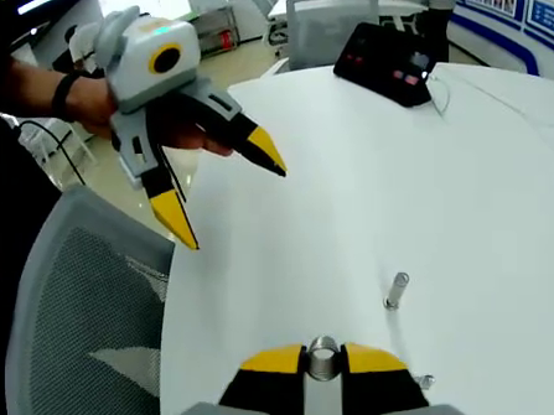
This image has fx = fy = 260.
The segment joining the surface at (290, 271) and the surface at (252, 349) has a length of 9 cm.
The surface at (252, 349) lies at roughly 22 cm from the camera.
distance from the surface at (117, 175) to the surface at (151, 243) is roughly 229 cm
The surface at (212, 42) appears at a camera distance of 365 cm.
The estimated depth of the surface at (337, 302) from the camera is 23 cm.
